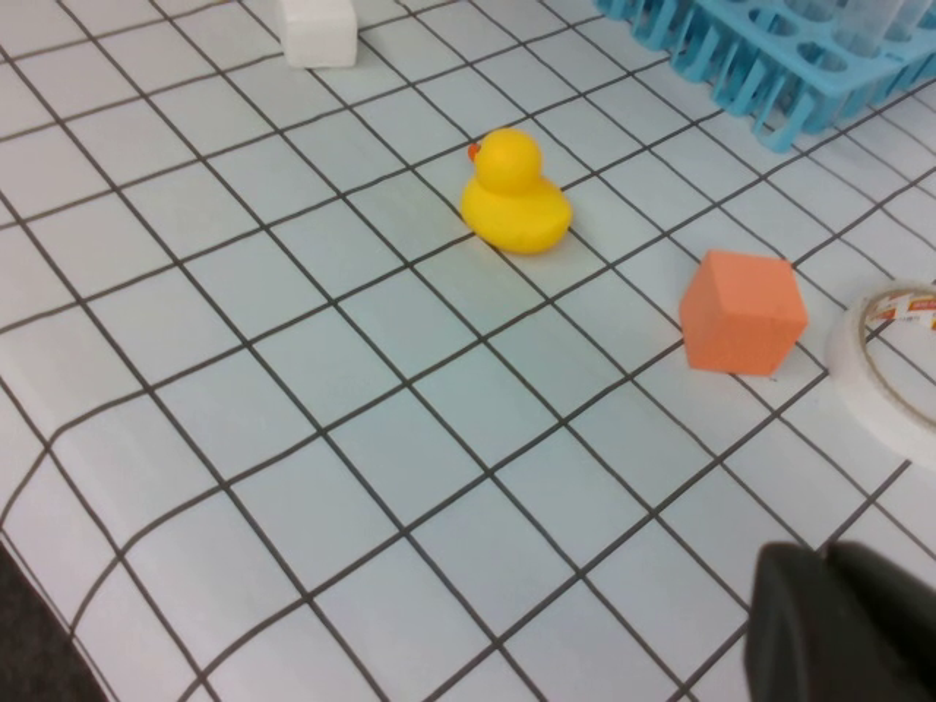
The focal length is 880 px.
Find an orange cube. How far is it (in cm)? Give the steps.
Location: (742, 310)
Endpoints: (680, 306), (806, 320)
Apparent size = √((806 − 680)² + (320 − 306)²) = 127 px
Physical size ≈ 5.4 cm
Distance = focal length × physical size ÷ apparent size = 880 × 5.4 ÷ 127 = 37.4 cm
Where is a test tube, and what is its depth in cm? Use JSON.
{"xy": [866, 28], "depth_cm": 45.7}
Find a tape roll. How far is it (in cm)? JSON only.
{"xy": [895, 423], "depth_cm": 37.2}
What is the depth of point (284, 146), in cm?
41.5
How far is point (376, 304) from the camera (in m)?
0.37
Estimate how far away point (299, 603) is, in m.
0.29
